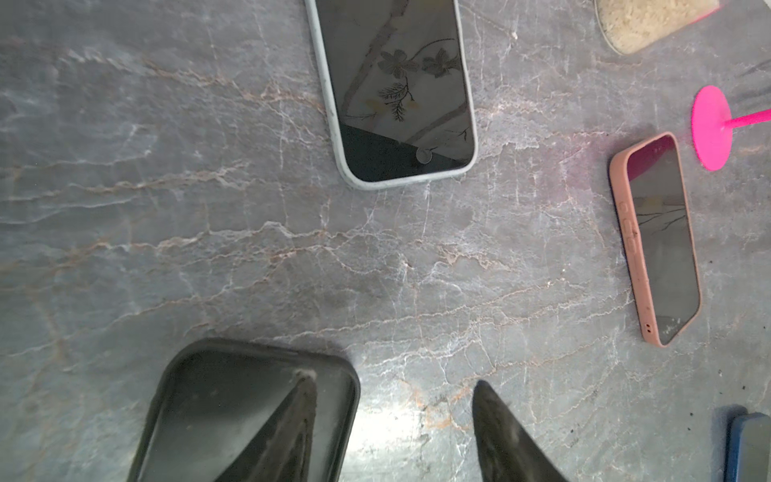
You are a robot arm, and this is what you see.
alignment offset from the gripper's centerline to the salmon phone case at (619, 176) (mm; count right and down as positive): +163, -38
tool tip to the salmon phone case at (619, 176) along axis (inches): 5.0
